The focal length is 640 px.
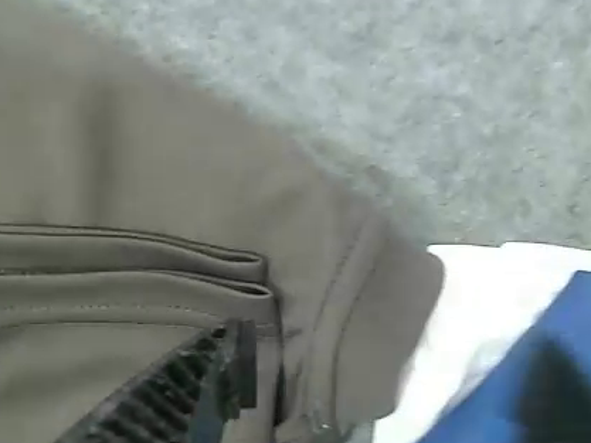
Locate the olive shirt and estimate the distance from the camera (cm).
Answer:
[34, 204], 18.5 cm

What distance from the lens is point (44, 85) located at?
6.92 inches

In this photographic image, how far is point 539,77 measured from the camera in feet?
0.586

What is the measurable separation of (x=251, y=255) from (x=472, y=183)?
67 millimetres

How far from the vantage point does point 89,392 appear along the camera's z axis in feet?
0.632

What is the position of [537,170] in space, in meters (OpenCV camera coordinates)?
(0.069, -0.015, 0.186)

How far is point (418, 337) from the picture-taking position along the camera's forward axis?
18.8 centimetres

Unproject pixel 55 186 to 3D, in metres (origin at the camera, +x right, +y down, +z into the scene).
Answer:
(-0.068, -0.010, 0.184)

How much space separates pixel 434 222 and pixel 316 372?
0.056m

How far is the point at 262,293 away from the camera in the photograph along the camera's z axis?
0.189 metres

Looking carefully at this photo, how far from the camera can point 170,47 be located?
0.570ft

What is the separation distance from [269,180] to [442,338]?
69 mm

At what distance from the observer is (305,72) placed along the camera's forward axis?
17.7 centimetres

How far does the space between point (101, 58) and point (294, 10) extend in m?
0.053

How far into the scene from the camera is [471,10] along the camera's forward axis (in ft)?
0.570
